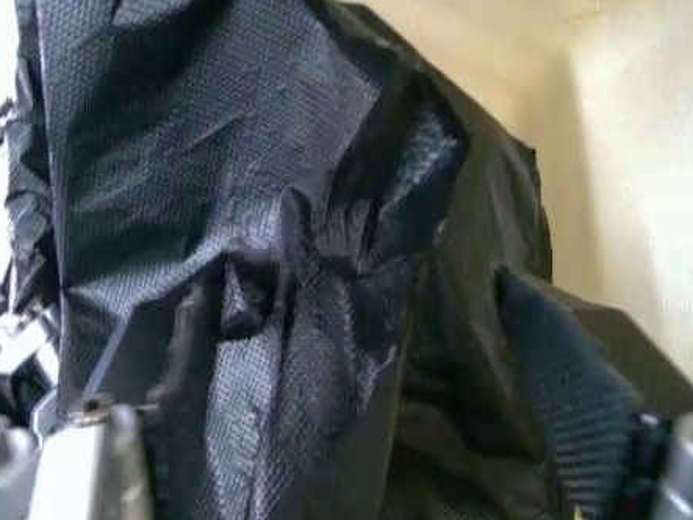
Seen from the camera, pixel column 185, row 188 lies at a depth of 4.4 inches.
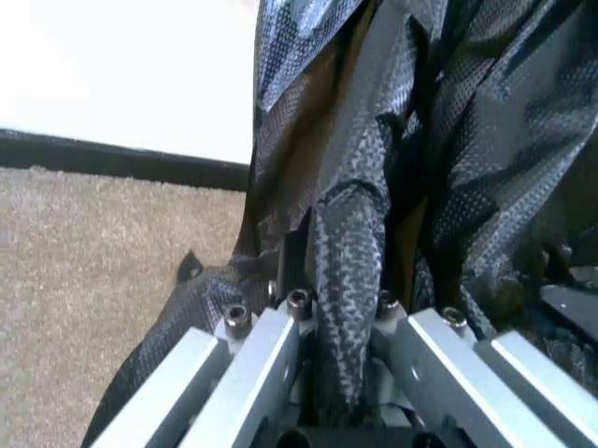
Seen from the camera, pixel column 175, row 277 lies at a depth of 18.4 inches.
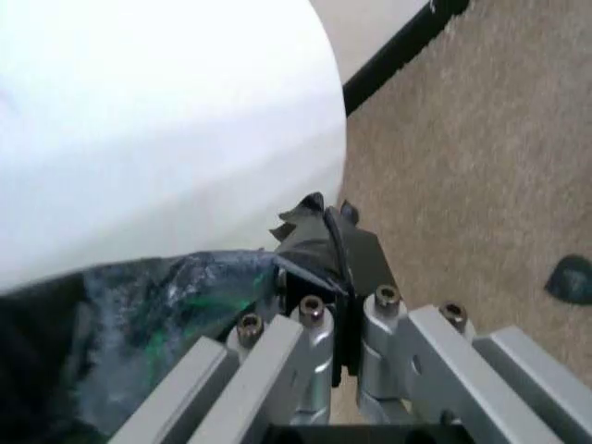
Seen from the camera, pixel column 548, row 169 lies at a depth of 14.3 inches.
